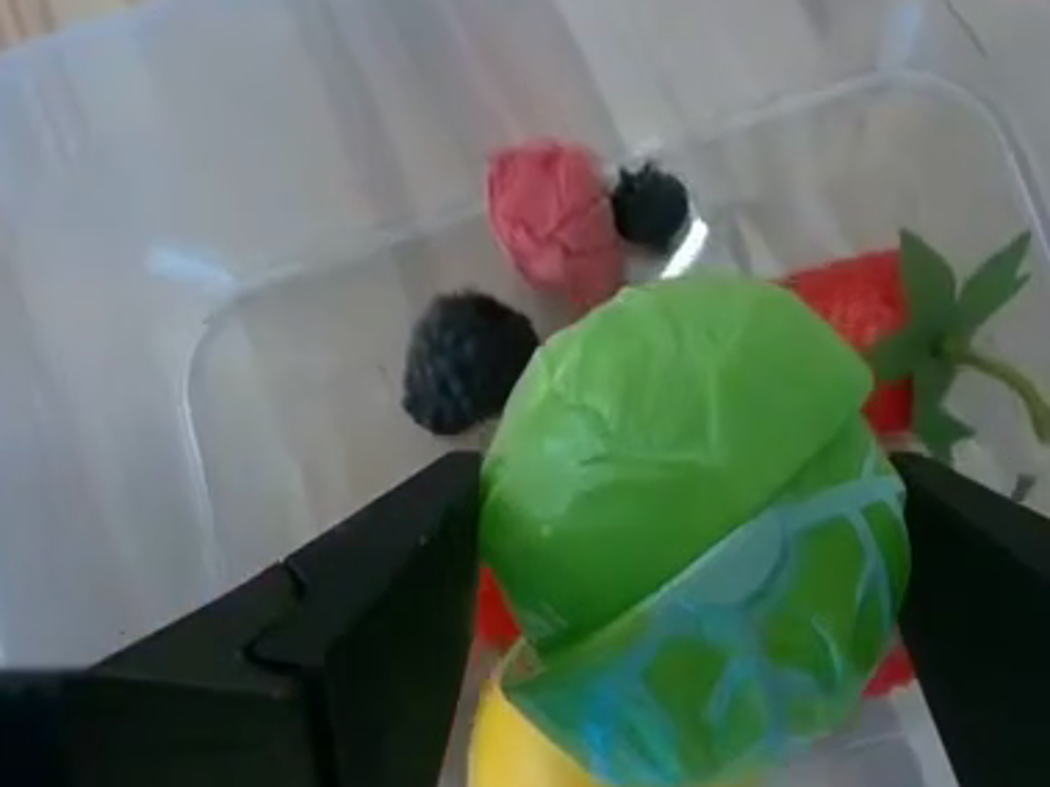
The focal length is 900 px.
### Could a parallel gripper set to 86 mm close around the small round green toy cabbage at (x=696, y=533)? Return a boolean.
true

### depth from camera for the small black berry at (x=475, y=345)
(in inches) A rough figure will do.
~6 in

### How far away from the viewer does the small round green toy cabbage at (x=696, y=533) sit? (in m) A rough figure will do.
~0.09 m

